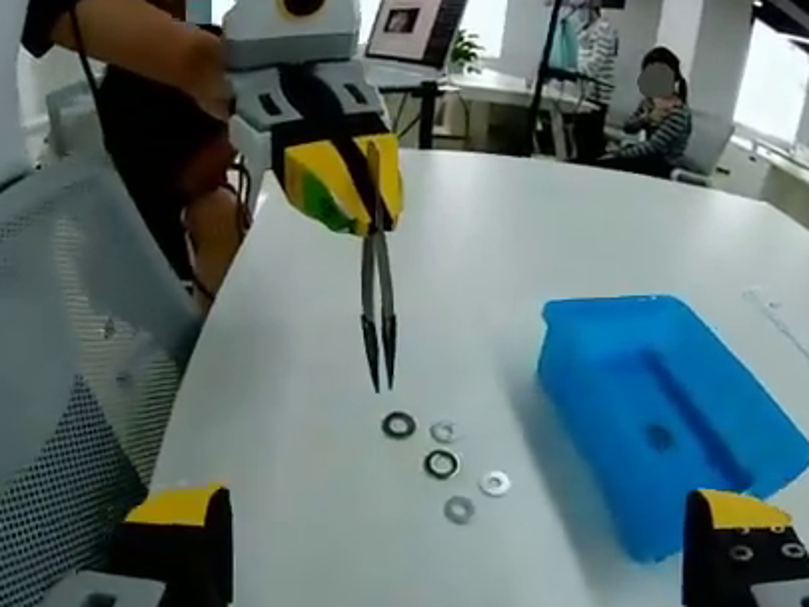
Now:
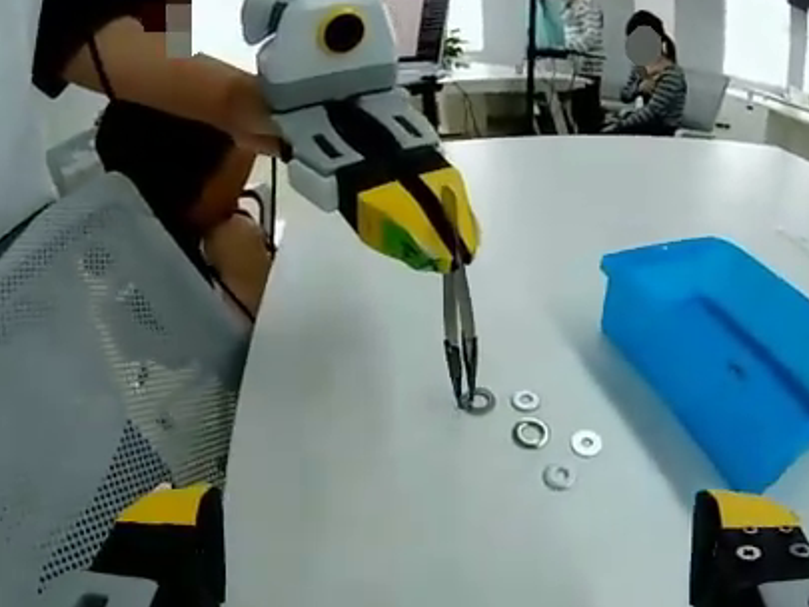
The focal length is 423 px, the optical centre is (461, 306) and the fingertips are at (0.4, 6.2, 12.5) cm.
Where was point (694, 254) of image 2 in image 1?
[643, 311]
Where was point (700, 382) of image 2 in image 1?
[624, 441]
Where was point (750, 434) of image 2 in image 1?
[664, 501]
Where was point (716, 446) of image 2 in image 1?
[625, 507]
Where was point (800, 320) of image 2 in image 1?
[739, 395]
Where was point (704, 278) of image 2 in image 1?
[651, 335]
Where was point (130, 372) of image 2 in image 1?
[97, 325]
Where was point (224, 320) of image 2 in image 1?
[180, 300]
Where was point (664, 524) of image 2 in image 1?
[558, 573]
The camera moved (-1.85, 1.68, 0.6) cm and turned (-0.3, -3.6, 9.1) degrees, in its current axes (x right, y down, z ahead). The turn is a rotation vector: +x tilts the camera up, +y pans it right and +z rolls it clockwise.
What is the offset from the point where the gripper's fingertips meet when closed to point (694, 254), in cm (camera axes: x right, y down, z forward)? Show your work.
Same point in image 1: (643, 311)
Lens distortion: too large to triangulate
Estimated depth ≈ 27.4 cm
Right of the camera ≈ 17.0 cm
Down from the camera ≈ -3.8 cm
Offset = (right, down, depth) − fingertips = (17.0, -3.8, 27.4) − (0.4, 6.2, 12.5) = (16.6, -10.0, 14.9) cm
Would the fingertips close on that exact spot? no
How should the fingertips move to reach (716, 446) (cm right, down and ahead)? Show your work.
Same point in image 1: (625, 507)
Lens distortion: too large to triangulate
Estimated depth ≈ 17.7 cm
Right of the camera ≈ 12.8 cm
Down from the camera ≈ 7.1 cm
Offset = (right, down, depth) − fingertips = (12.8, 7.1, 17.7) − (0.4, 6.2, 12.5) = (12.4, 0.9, 5.2) cm
Would the fingertips close on that exact spot? no
